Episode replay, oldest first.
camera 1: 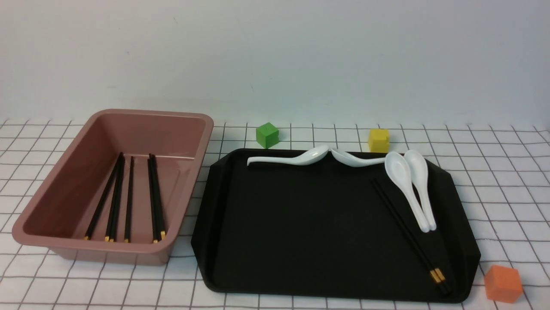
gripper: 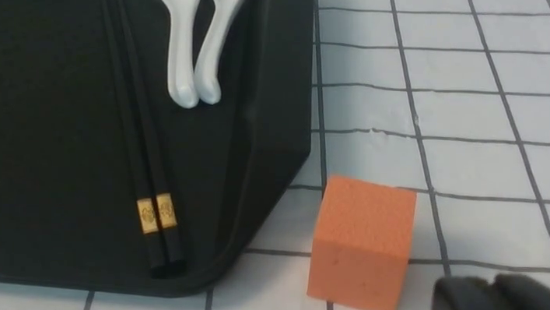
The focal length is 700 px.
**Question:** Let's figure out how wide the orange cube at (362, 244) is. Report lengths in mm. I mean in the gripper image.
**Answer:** 35 millimetres

